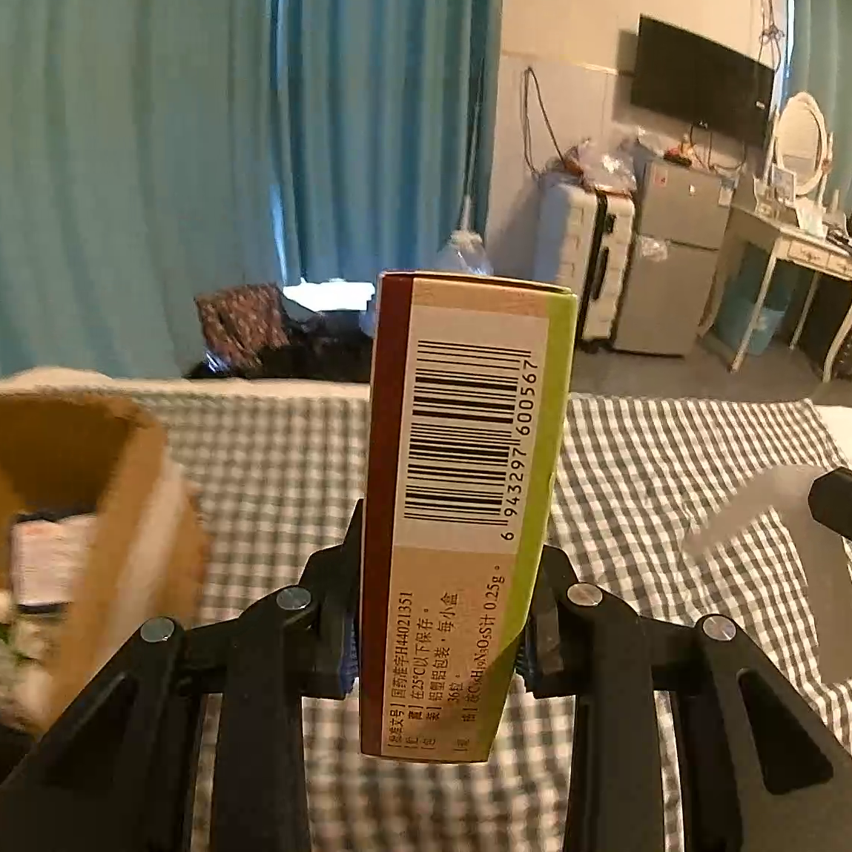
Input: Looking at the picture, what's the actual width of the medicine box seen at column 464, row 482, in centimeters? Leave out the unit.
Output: 3.2
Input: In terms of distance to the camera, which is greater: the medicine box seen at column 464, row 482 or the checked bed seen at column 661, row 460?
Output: checked bed
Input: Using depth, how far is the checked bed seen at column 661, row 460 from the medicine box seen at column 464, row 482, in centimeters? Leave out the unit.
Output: 39.7
